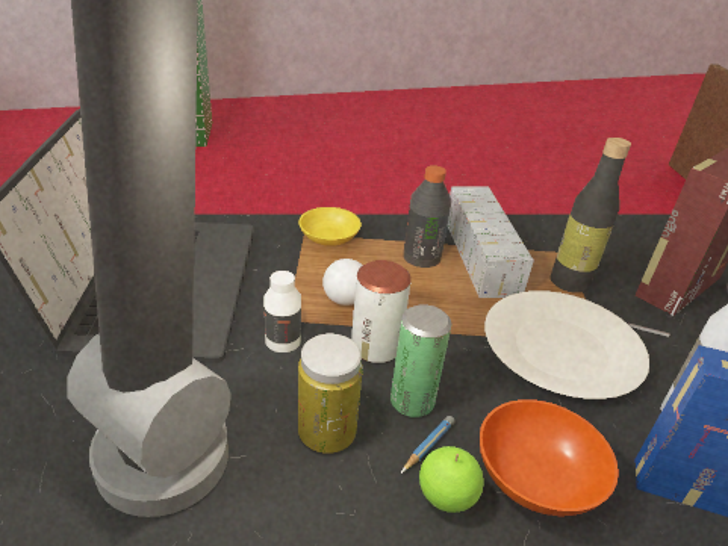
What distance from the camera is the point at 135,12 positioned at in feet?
1.185

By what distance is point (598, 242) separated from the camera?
871mm

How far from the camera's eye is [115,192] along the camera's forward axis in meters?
0.418

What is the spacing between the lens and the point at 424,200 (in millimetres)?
886

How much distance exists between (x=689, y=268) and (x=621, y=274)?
0.128 m

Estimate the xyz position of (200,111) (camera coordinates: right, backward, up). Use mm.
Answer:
(-749, -2666, 740)

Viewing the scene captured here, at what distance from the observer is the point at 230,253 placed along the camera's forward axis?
36.32 inches

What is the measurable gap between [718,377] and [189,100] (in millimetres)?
501

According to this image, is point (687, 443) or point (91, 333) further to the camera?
point (91, 333)

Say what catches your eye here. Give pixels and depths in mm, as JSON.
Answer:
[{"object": "bottle", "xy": [282, 313], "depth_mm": 731}, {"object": "bowl", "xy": [547, 457], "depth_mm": 665}, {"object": "box", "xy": [488, 244], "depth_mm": 888}]

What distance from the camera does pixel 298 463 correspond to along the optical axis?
2.083ft

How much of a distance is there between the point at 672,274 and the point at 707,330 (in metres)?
0.230

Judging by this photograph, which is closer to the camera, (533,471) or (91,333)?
(533,471)

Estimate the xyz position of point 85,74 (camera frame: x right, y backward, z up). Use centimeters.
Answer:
(-18.6, -38.5, 13.3)

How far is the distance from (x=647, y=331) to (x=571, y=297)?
11.0 centimetres

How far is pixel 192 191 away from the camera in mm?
457

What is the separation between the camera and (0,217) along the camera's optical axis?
0.653m
